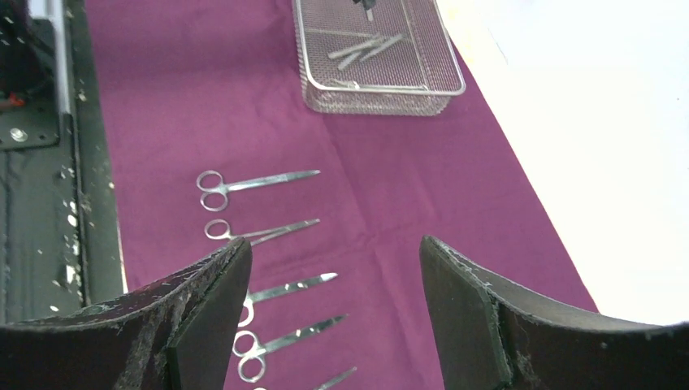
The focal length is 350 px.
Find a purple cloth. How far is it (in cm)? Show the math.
Pixel: (422, 176)
Edges: (116, 194), (535, 194)
Size in pixels = 535 - 116 = 419 px
Physical size ~ 60.8 cm
Distance from the camera = focal length * physical size / size in pixels = 350 * 60.8 / 419 = 50.8 cm
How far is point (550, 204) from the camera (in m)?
0.582
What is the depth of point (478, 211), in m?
0.536
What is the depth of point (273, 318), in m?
0.404
